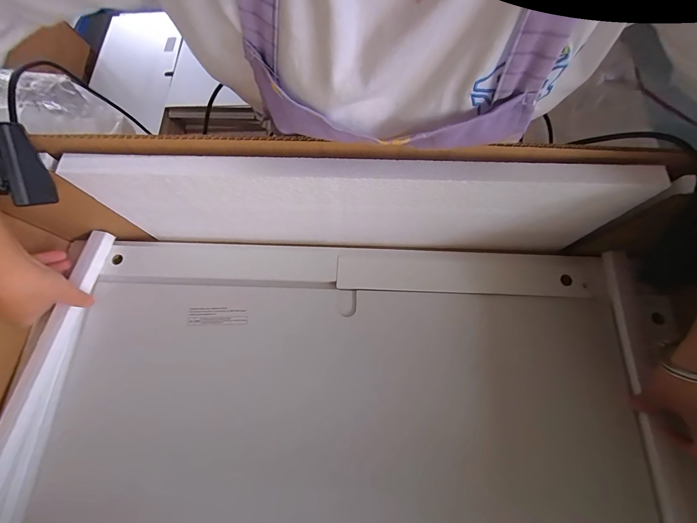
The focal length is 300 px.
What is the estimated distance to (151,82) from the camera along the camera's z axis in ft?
3.959

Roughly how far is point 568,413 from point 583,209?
26.4 cm

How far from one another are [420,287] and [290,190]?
20.3 centimetres

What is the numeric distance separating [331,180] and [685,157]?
1.064 feet

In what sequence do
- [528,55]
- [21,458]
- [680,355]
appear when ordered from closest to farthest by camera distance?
[528,55], [680,355], [21,458]

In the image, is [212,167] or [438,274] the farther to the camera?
[438,274]

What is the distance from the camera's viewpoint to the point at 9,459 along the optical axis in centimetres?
32.6

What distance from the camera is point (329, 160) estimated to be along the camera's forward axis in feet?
0.927

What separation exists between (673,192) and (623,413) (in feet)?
0.828

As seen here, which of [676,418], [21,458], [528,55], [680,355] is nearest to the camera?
[528,55]

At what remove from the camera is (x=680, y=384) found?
30.1 centimetres

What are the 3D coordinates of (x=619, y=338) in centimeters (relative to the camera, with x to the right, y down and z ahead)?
(32.7, 9.3, 36.0)

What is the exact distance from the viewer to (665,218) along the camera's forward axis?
0.293 metres

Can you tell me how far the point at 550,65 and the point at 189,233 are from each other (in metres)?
0.408

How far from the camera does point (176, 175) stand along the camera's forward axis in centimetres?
28.3

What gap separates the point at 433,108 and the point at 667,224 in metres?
0.283

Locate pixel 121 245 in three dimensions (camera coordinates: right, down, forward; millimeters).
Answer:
(-316, -22, 414)

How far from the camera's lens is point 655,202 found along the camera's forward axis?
11.22 inches

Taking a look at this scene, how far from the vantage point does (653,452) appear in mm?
323

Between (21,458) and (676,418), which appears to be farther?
(21,458)

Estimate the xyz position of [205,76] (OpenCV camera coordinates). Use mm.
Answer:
(-623, -802, 1294)

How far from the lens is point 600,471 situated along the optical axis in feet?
1.149

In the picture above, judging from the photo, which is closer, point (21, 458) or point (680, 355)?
point (680, 355)
